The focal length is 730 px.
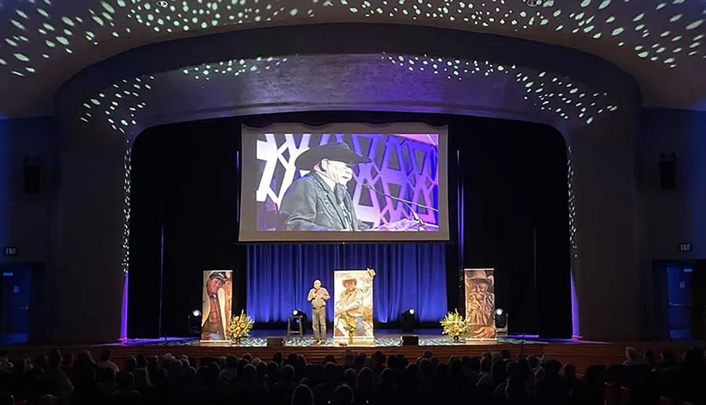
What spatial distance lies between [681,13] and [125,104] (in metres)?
9.14

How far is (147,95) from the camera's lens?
12898mm

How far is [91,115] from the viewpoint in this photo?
12930 mm

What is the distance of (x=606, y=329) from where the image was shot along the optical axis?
502 inches

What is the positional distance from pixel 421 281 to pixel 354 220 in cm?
295

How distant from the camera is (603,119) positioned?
13.0 meters

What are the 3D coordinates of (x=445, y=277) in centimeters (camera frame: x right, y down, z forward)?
(205, 165, 1609)

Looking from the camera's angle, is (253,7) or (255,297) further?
(255,297)

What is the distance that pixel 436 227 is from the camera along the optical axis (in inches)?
568

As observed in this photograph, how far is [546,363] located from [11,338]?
11240 mm

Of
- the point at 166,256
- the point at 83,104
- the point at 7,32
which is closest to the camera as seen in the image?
the point at 7,32

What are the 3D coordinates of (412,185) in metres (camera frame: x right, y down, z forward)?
(1.19, -0.34, 14.49)

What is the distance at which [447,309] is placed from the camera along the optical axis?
1608 centimetres

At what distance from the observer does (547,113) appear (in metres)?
13.6

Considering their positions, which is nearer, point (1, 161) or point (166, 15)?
point (166, 15)

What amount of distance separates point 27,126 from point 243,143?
4022 mm

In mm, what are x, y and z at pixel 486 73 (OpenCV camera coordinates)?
(2250, -2173, 12266)

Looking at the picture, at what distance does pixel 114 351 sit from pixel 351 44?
6.44 m

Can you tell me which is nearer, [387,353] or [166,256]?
[387,353]

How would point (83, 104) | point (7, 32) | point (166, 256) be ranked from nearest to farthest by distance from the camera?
point (7, 32), point (83, 104), point (166, 256)

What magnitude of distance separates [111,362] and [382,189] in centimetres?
735

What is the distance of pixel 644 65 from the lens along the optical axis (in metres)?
12.1

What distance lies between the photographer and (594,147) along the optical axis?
13250 millimetres
